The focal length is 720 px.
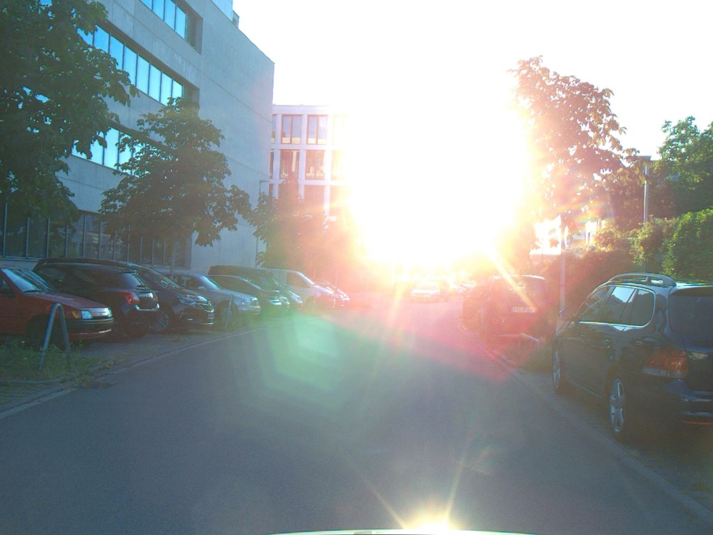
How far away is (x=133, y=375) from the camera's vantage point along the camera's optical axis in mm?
10580

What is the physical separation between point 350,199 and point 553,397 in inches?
2518

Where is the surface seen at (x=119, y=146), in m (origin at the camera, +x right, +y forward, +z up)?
(-6.50, 19.90, 3.16)

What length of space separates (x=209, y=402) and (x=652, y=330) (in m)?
4.91

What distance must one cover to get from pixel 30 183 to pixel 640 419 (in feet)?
26.5

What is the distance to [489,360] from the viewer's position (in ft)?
43.0

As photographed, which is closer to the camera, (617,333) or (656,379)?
(656,379)

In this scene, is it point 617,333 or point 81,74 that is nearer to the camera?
point 617,333

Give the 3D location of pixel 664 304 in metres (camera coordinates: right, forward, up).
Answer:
(2.64, 6.11, -0.30)

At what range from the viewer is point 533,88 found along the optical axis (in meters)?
12.8

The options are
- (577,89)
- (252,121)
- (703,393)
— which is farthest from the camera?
(252,121)

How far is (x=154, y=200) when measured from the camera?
20.1 metres

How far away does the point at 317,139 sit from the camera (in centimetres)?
7327

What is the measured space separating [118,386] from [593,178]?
7.93 metres

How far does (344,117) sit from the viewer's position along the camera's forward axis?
7287cm

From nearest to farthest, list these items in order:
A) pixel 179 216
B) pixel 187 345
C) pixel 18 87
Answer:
pixel 18 87, pixel 187 345, pixel 179 216

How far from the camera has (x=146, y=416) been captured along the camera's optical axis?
25.3 feet

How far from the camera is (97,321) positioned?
12.9m

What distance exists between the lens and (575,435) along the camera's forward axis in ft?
22.7

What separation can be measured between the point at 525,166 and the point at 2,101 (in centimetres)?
807

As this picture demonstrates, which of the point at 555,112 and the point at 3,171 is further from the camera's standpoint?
the point at 555,112

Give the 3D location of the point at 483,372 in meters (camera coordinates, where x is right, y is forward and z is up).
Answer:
(2.02, 11.35, -1.57)

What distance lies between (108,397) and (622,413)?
19.4 feet
